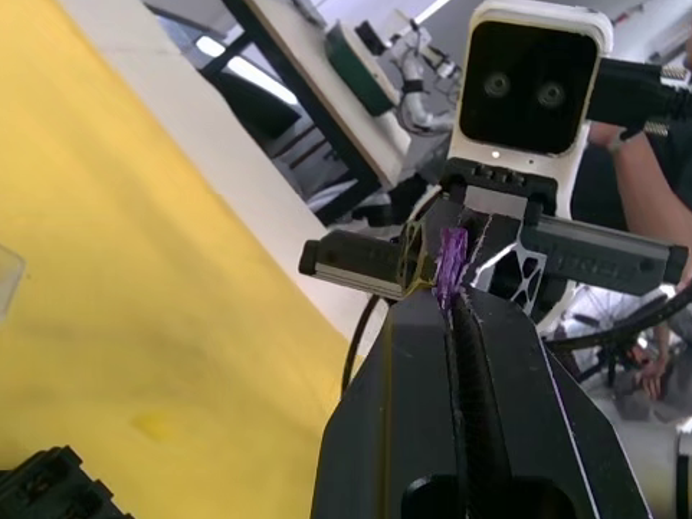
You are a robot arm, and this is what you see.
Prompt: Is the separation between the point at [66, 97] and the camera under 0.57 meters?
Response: Yep.

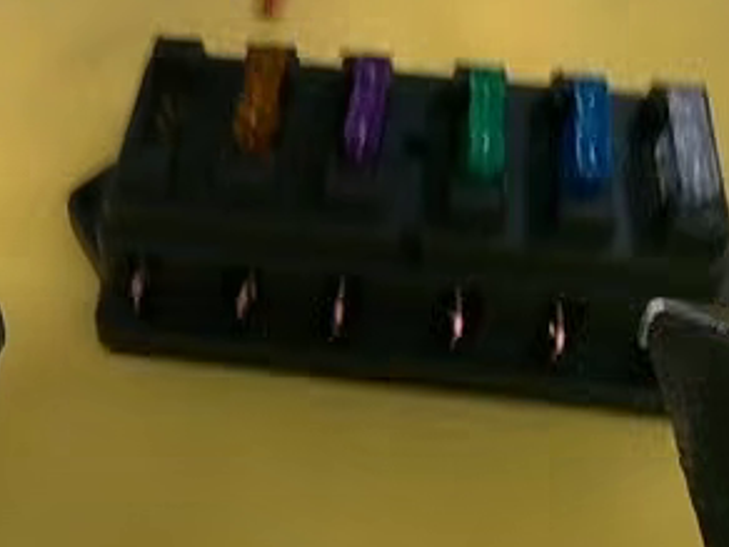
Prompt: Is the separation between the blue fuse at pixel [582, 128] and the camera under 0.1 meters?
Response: Nope.

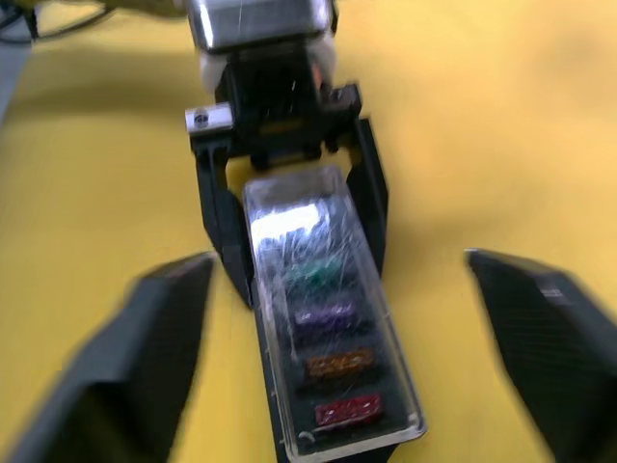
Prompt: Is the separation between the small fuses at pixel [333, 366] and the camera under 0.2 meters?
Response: Yep.

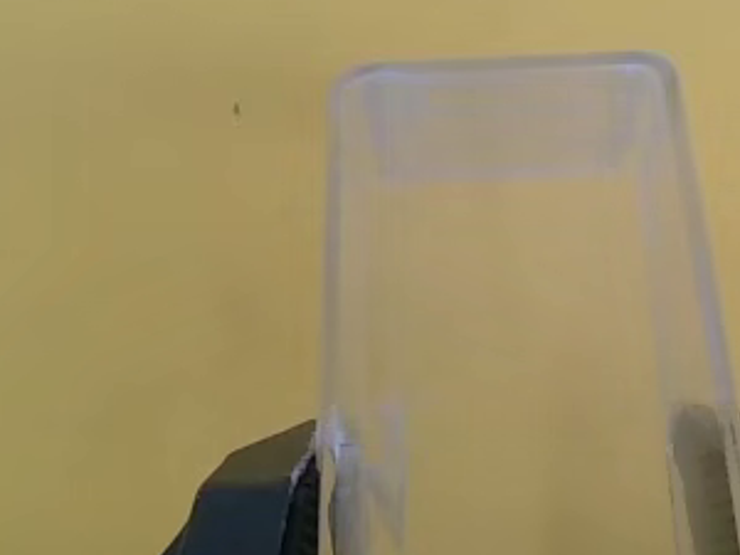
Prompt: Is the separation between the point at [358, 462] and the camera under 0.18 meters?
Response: Yep.

